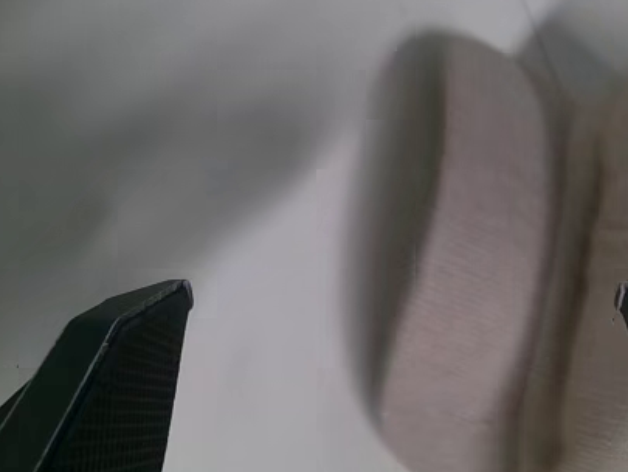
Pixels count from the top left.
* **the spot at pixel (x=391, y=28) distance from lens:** 8.2 in
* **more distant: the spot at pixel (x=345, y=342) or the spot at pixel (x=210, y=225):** the spot at pixel (x=345, y=342)
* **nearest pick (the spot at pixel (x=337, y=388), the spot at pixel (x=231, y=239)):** the spot at pixel (x=231, y=239)
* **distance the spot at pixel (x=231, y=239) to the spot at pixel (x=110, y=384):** 3.4 in
